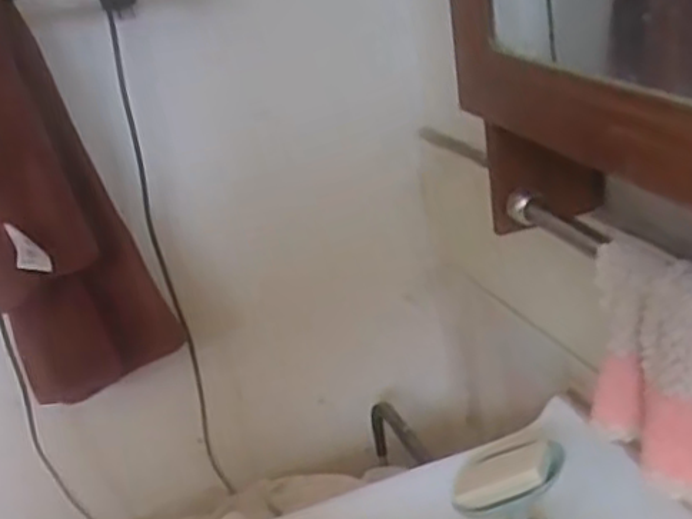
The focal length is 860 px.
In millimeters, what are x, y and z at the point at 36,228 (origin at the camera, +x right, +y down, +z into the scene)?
(-264, -27, 753)

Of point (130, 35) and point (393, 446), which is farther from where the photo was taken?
point (393, 446)

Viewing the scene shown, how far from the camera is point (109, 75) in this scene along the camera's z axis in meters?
0.910

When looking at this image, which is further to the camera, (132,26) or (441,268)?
(441,268)

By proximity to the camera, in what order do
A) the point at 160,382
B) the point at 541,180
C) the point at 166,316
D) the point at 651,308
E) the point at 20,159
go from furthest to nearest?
the point at 160,382
the point at 166,316
the point at 20,159
the point at 541,180
the point at 651,308

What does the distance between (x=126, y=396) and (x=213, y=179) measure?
11.00 inches

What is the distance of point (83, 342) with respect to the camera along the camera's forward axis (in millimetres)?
843

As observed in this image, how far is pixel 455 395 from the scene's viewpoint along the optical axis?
1096 mm

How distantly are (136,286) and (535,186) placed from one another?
0.415 meters

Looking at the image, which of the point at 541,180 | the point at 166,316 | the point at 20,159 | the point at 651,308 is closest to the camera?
the point at 651,308

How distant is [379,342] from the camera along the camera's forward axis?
1.087 metres

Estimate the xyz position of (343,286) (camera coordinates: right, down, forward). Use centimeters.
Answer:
(-0.2, 3.5, 108.7)

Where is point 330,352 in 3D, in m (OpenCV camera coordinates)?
(-0.019, 0.119, 1.098)

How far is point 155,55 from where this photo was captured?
94.2 centimetres

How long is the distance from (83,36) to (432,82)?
1.267 feet

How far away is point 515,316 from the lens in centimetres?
101.2

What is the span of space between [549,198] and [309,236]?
47.0 cm

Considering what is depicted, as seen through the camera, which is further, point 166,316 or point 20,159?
point 166,316

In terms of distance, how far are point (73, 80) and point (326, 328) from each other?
16.58 inches

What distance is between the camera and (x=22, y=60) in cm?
74.8

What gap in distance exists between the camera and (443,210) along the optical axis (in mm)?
1006

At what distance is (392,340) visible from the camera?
1.082 meters

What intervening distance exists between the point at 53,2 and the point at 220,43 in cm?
17.1
